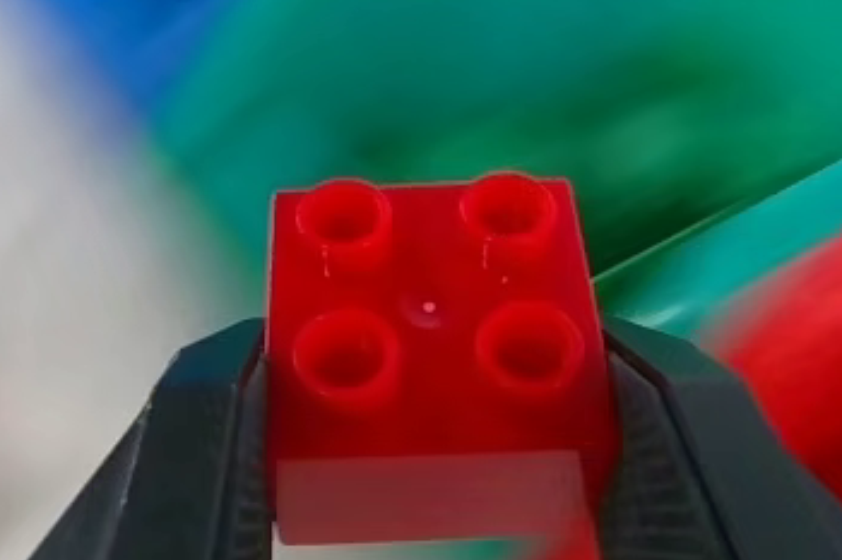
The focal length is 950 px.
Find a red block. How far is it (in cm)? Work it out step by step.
Location: (436, 356)
Endpoints: (430, 186), (446, 539)
Span in the image = √((446 - 430)² + (539 - 186)²) = 353 px
True span ≈ 3.5 cm
Depth = focal length × true span / span in the image = 950 × 3.5 / 353 = 9.4 cm
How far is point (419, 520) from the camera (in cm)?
9.2
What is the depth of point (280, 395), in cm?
8.7
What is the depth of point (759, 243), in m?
0.14
